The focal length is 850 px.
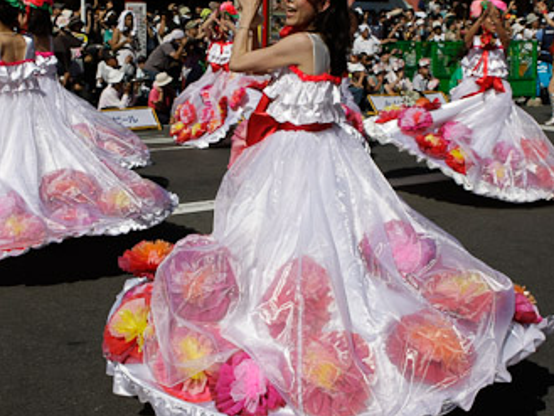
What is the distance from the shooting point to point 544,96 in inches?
781

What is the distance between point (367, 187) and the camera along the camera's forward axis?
13.6 ft

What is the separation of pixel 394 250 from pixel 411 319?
42cm

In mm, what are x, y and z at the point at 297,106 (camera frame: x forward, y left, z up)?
(4121, -97, 491)

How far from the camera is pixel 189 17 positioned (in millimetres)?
20394

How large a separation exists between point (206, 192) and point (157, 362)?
527cm

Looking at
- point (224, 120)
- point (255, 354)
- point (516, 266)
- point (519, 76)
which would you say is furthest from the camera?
point (519, 76)

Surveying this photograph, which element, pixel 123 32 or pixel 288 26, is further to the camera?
pixel 123 32

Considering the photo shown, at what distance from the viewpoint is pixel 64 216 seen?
606 centimetres

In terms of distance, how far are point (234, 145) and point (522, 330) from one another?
2140mm

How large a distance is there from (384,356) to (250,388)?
581 millimetres

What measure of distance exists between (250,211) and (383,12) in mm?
24659

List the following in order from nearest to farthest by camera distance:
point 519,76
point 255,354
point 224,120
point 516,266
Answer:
point 255,354 < point 516,266 < point 224,120 < point 519,76

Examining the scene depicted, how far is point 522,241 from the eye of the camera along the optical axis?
7263 millimetres

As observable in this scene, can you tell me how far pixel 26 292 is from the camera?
5.70 m

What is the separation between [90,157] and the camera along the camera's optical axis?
652cm

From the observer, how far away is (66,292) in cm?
570

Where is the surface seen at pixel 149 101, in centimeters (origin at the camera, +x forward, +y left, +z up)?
(1565, 238, 197)

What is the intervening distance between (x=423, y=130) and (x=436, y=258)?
4596mm

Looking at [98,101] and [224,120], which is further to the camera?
[98,101]

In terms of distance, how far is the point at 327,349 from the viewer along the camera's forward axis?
3.53 meters

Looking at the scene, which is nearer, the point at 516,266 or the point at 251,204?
the point at 251,204

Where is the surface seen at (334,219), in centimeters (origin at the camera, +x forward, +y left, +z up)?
(394, -26, -5)
